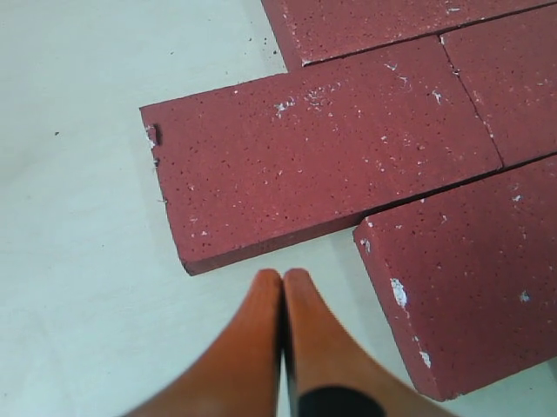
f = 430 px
How far forward along the approach axis does the brick located at (461,261) sit relative to the gripper's fingertips? [centimeters] Return JSON.

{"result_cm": 14.5}

I'm aiming for the brick located at (461,261): left or right from here? Return JSON.

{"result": "right"}

